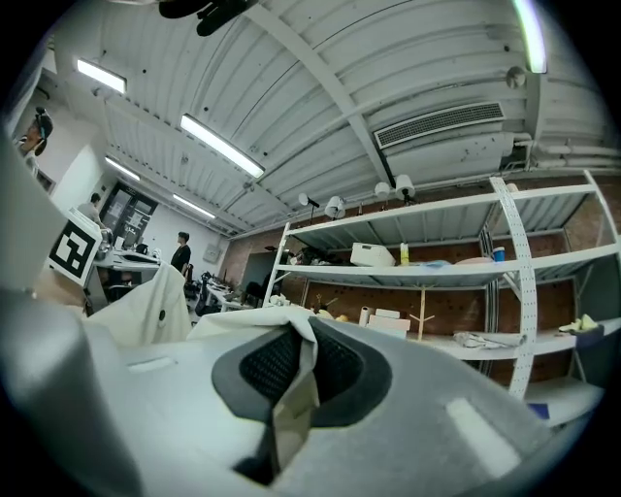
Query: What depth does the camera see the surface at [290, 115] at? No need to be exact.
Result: 125 centimetres.
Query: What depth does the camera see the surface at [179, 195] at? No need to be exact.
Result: 275 centimetres.
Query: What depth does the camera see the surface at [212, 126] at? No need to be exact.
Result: 142 centimetres.
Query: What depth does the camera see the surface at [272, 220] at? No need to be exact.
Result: 346 centimetres.
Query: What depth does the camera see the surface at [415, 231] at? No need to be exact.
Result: 107 centimetres.
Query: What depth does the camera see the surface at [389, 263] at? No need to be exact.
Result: 97 centimetres.
